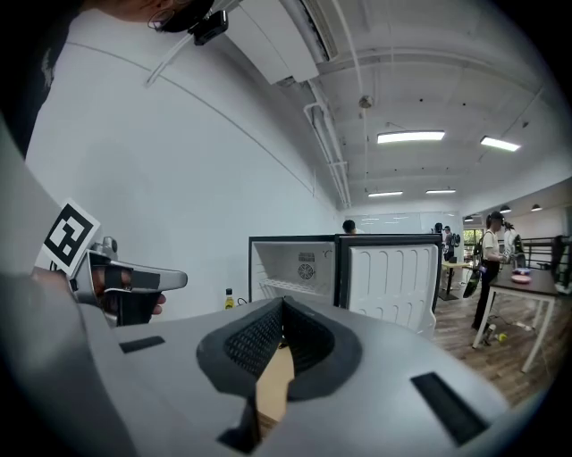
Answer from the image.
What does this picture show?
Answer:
A wide-angle view from a gripper shows a white-walled room with an open small fridge ahead, another hand-held gripper on the left, and people and a table in the background on the right.
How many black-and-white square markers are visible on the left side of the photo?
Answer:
There is one black-and-white square marker on the left.
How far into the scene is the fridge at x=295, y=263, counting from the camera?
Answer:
0.70 m
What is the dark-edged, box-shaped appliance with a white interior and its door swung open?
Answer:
It is a small fridge.
